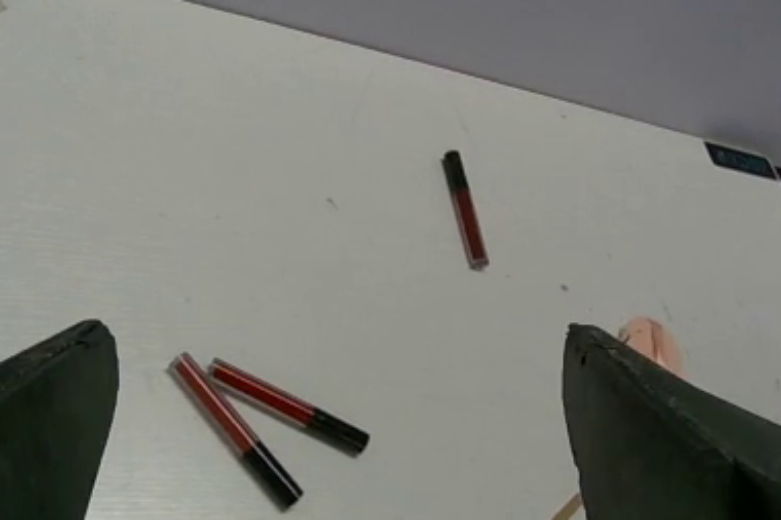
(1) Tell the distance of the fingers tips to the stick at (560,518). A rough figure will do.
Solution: 43 centimetres
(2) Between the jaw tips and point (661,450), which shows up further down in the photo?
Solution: point (661,450)
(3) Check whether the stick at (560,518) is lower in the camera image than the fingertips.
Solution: yes
